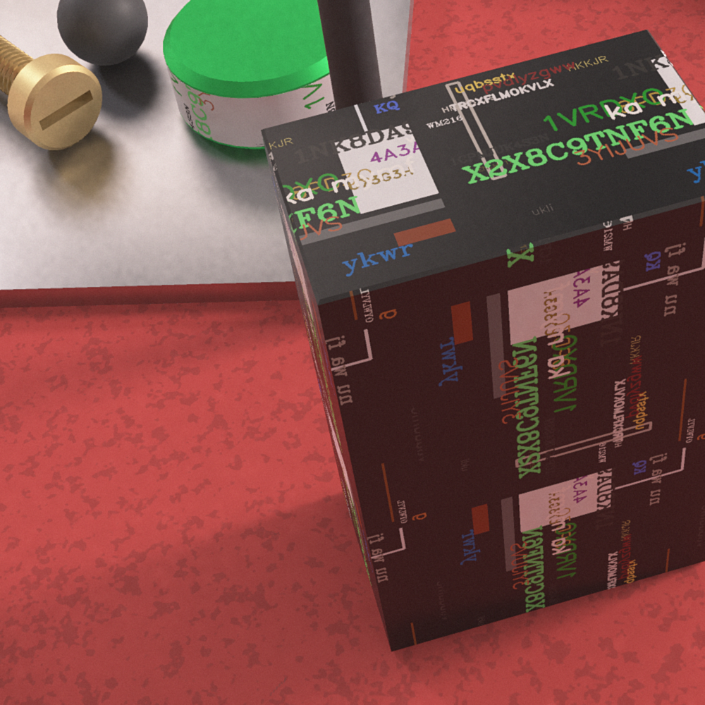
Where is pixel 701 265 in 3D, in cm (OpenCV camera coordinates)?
(8.1, -2.0, 30.9)

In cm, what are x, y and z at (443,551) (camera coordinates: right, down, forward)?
(2.5, 5.5, 37.1)

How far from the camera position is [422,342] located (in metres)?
0.305

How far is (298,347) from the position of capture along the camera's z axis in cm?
49.1

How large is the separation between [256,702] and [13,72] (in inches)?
11.70

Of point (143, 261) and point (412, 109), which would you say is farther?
point (143, 261)

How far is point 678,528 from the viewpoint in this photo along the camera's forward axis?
39.3 cm

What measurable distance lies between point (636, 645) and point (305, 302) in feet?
0.491

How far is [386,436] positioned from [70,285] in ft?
0.732

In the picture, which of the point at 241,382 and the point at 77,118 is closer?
the point at 241,382

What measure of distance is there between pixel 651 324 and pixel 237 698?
174mm

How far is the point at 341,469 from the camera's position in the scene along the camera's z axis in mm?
403

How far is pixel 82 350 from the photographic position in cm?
50.3

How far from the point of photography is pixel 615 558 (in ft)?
1.301

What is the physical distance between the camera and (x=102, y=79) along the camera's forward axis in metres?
0.596

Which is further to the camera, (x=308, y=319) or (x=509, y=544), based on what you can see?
(x=509, y=544)

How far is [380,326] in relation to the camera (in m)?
0.297
